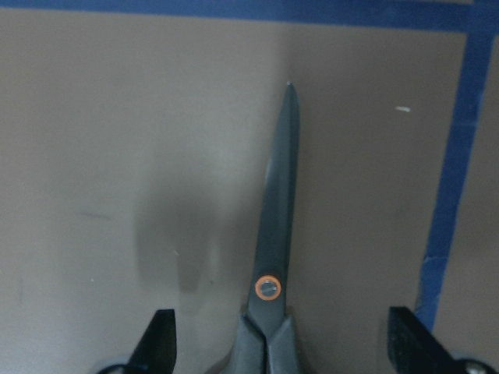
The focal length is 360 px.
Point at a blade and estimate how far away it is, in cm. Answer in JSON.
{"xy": [266, 315], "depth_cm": 15.7}
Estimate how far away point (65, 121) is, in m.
0.14
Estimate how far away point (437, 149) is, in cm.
14.0
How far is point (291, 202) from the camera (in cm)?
14.7
